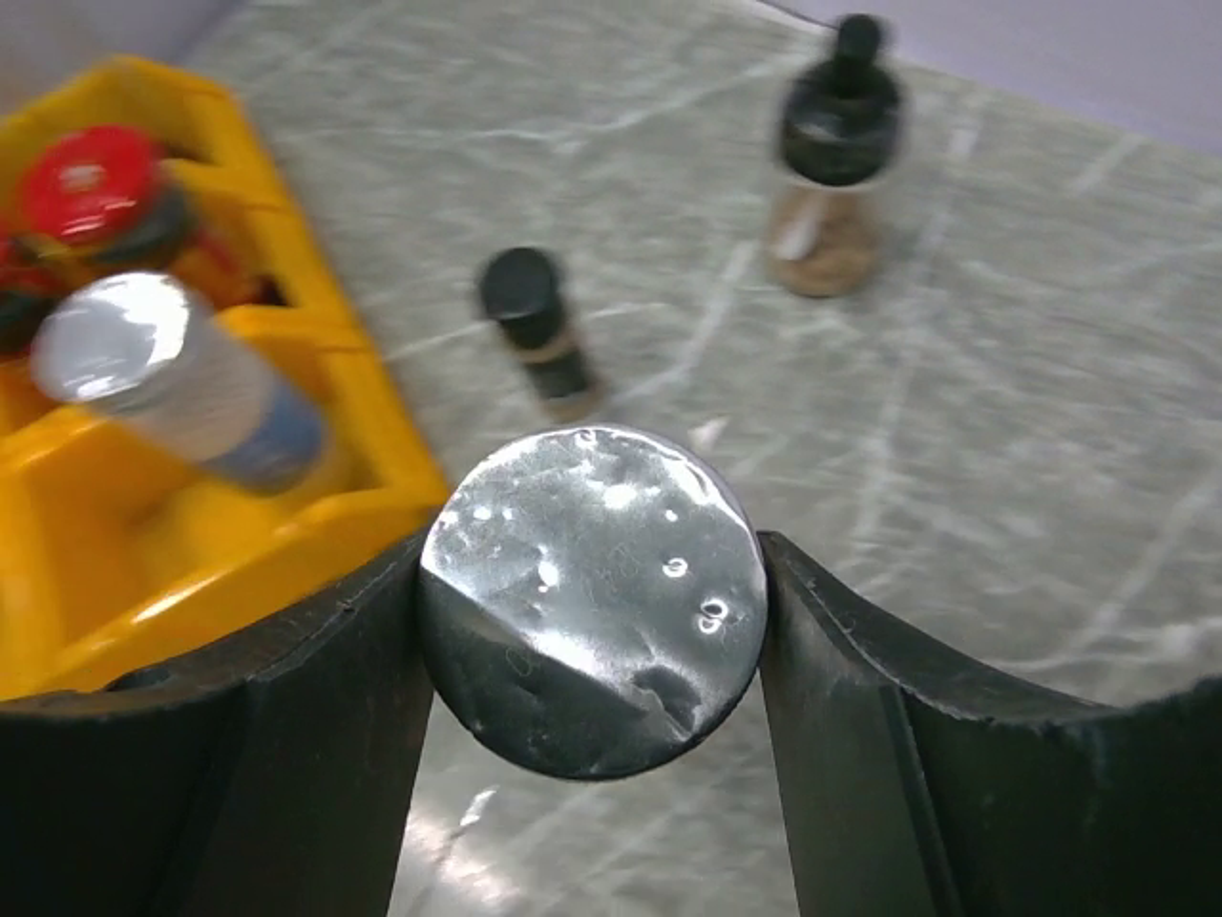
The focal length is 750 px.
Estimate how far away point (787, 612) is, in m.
0.113
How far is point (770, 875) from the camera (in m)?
0.318
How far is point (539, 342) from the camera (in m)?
0.337
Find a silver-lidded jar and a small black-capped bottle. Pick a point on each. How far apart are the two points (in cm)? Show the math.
Silver-lidded jar: at (596, 587), depth ≈ 11.6 cm
Small black-capped bottle: at (520, 281), depth ≈ 32.3 cm
Difference in the image plane ≈ 10.3 cm
Depth difference = 32.3 - 11.6 = 20.7 cm
Distance = √(difference in the image plane² + depth difference²) = √(10.3² + 20.7²) = 23.1 cm
